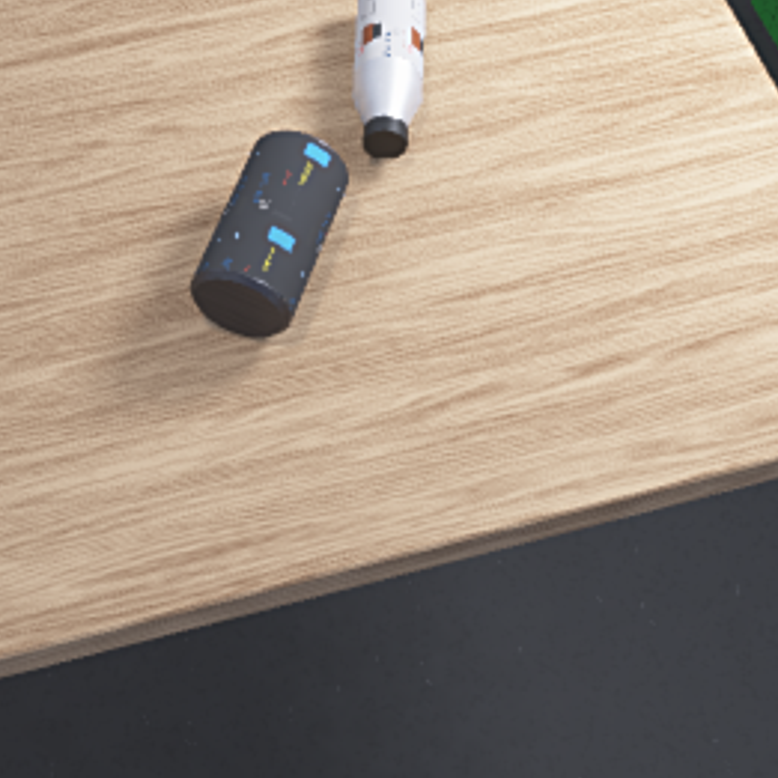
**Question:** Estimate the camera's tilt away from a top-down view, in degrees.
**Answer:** 31

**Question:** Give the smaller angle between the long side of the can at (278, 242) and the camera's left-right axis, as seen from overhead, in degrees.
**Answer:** 73

